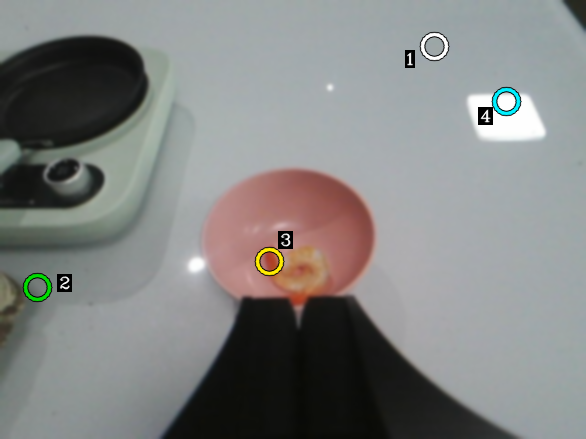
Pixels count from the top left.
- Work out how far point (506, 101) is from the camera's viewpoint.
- 52.4 centimeters
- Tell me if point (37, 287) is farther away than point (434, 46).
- Nope
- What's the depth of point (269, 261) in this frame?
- 38.5 centimeters
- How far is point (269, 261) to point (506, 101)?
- 34.6 centimeters
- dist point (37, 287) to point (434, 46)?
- 53.9 centimeters
